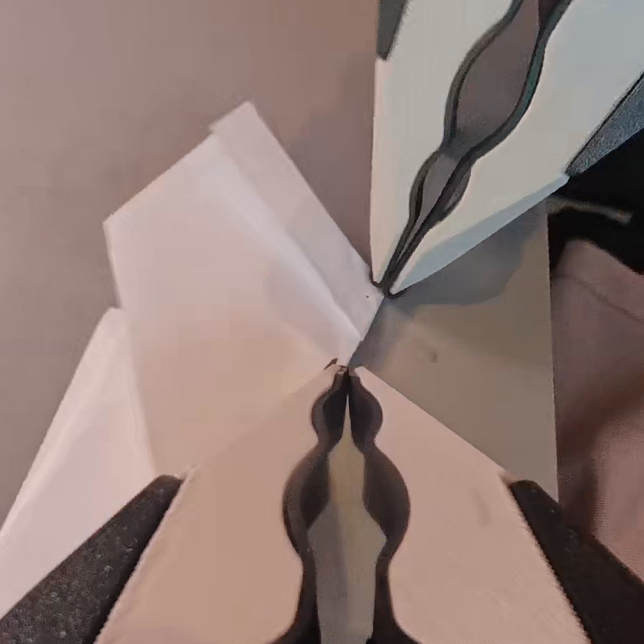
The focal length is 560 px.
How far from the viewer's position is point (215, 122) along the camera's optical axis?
0.709 ft

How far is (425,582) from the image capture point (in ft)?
0.234

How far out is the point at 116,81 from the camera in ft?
0.701

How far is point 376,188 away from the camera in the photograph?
18.3 cm

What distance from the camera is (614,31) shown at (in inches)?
5.81

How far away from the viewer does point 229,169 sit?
210mm

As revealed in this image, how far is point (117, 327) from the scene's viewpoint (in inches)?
7.13

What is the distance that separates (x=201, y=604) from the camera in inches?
2.73

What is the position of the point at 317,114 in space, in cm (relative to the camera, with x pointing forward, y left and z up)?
(22.6, 0.0, 7.2)

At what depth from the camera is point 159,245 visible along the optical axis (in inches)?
7.65
